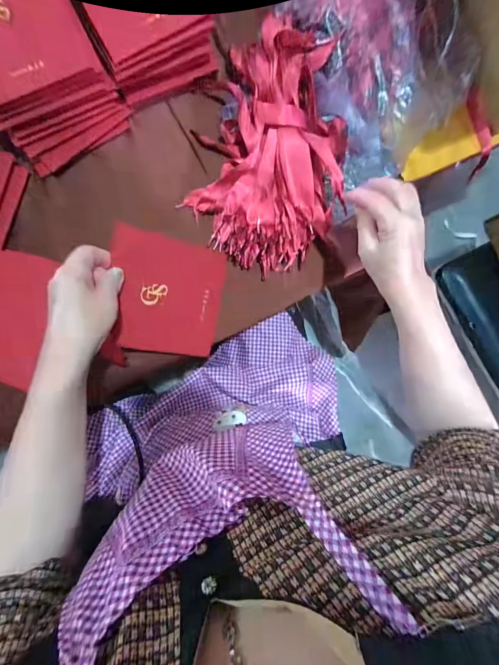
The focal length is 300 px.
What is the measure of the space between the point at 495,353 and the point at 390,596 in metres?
0.513

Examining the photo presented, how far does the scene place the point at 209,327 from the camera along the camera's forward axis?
0.405 m

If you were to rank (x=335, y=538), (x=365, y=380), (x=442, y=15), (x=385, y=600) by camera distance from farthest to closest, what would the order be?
(x=365, y=380), (x=442, y=15), (x=335, y=538), (x=385, y=600)

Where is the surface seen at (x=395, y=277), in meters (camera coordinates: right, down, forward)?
(0.160, -0.060, 0.332)

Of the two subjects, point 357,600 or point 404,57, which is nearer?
point 357,600

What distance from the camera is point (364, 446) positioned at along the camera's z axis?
881 mm

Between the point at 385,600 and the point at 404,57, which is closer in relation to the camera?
the point at 385,600

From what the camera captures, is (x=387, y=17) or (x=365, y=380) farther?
(x=365, y=380)

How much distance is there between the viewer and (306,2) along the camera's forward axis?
0.404m

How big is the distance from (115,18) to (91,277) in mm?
307

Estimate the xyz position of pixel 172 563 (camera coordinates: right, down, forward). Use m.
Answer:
(-0.053, 0.157, 0.205)

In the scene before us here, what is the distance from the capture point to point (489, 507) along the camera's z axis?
21.5 cm

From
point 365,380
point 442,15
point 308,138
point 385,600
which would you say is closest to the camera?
point 385,600

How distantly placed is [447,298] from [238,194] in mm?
413

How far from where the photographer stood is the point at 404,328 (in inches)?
14.00

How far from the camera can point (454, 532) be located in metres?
0.196

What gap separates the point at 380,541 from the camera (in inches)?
7.33

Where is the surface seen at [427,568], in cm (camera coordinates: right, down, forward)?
(10.0, 13.3, 17.0)

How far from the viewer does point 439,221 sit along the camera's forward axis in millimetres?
1056

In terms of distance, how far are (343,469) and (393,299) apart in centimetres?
19.6

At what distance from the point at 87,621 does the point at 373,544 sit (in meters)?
0.184

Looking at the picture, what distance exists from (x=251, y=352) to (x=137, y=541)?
29.6cm

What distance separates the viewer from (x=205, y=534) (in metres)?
0.223
